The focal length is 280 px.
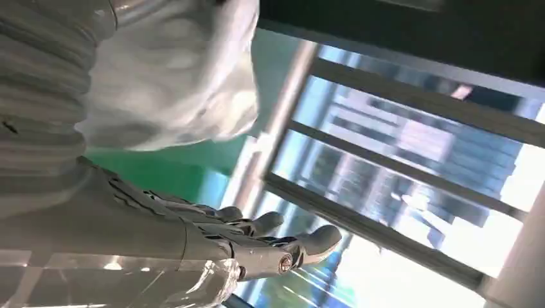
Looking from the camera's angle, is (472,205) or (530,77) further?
(472,205)

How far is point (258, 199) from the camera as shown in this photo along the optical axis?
3.118 metres

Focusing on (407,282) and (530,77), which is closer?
(530,77)

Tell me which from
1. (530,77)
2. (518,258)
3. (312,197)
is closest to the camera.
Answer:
(530,77)

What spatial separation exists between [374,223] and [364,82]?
4.574ft

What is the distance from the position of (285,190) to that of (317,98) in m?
1.037

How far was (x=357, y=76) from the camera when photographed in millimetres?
2800

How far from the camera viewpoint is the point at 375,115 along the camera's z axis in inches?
107.84

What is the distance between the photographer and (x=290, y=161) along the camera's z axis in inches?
118.48

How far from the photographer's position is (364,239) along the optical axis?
269.8 cm

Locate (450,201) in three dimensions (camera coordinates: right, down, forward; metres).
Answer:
(1.572, 0.408, 2.453)

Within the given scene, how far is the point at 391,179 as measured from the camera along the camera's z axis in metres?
2.655

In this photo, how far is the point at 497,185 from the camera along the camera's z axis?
7.639ft

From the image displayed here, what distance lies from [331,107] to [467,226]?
1.629 metres

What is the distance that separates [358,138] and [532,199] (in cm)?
140.9

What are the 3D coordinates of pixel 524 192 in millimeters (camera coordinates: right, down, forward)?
(2046, 297, 2253)

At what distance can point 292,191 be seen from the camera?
9.768 feet

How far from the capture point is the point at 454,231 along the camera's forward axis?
2.427 meters

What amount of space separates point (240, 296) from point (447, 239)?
2.235m

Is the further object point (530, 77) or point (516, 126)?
point (516, 126)

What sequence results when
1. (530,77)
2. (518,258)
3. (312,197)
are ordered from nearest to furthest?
(530,77) → (518,258) → (312,197)

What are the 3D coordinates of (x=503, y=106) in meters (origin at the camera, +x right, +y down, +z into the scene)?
(1.943, -0.417, 2.330)

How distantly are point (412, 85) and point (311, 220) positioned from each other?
1648 millimetres
